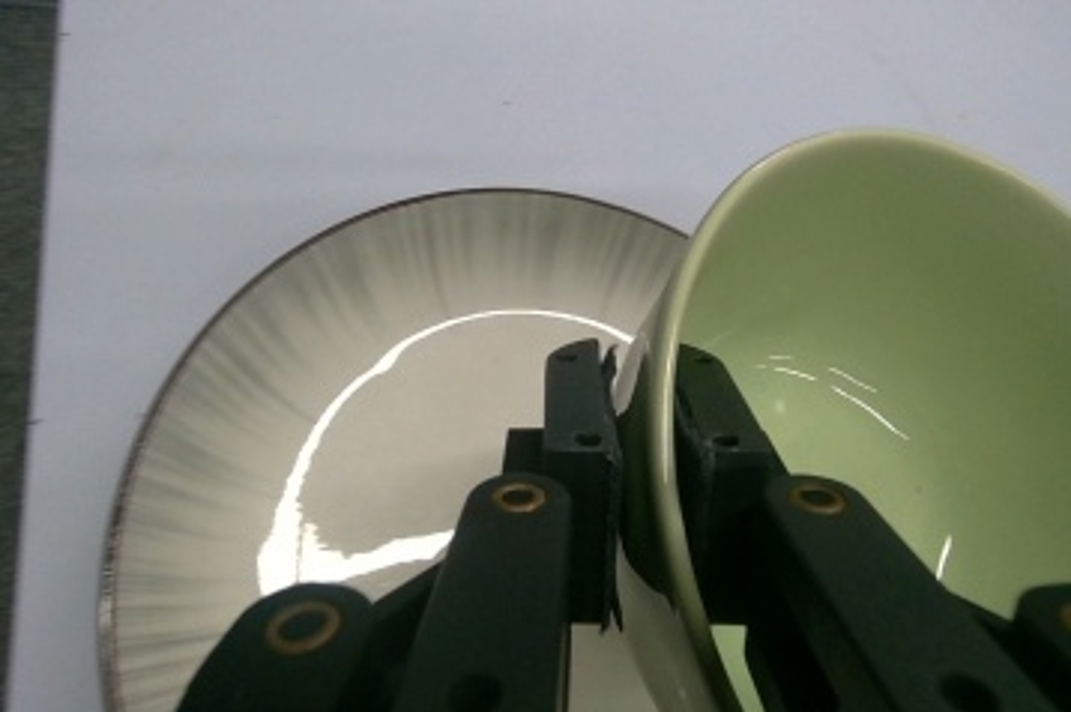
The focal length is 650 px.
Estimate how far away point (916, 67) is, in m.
0.349
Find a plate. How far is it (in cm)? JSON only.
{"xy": [348, 390], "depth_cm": 16.4}
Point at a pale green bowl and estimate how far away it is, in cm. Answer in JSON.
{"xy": [955, 351], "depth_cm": 14.3}
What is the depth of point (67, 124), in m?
0.182
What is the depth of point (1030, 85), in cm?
38.2
